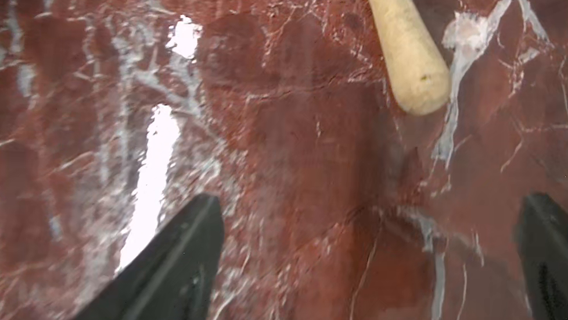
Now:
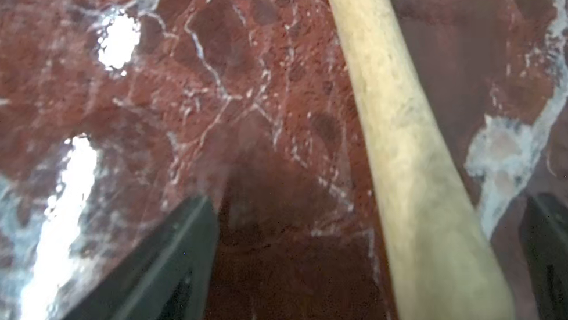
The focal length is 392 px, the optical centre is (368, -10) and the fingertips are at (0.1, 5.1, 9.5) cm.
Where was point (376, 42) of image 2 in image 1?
out of view
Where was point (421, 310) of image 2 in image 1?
[399, 75]
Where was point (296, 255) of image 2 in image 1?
[340, 93]
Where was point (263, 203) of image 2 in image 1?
[319, 64]
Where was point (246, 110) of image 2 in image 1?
[305, 13]
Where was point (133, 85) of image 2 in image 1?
[240, 2]
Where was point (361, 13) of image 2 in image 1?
out of view
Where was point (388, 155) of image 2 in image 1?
[383, 12]
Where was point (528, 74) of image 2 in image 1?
out of view
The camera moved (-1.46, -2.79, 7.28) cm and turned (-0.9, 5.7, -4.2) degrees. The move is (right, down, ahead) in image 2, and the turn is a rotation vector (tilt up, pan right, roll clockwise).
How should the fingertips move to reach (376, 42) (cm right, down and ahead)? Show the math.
Same point in image 1: out of view, so can't triangulate
Depth ~ 9.9 cm
Right of the camera = (x - centre x) * depth / focal length = (376 - 368) * 9.9 / 392 = 0.2 cm
Down from the camera = (y - centre y) * depth / focal length = (42 - (-10)) * 9.9 / 392 = 1.3 cm
From the fingertips = (right, down, depth) - fingertips = (0.2, 1.3, 9.9) - (0.1, 5.1, 9.5) = (0.1, -3.8, 0.4) cm
Between the fingers? no
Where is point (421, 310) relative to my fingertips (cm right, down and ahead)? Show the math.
Same point in image 1: (399, 75)
Lens distortion: small
Corrected for the turn = (399, 75) rotated by (0.9, -5.7, 4.2) degrees = (354, 69)
Shift in y = 69 - 310 = -241 px
Pixels from centre = 69 - (-10) = 79 px
Depth = (focal length * move down - pixels from centre * move ahead) / shift = (392 * (-2.79) - 79 * 7.28) / (-241) = (-1093.68 - 575.12) / (-241) = -1668.8 / (-241) = 6.9 cm
Right of the camera ~ 0.9 cm
Down from the camera ~ 5.3 cm
From the fingertips = (right, down, depth) - fingertips = (0.9, 5.3, 6.9) - (0.1, 5.1, 9.5) = (0.8, 0.2, -2.6) cm
Between the fingers? maybe
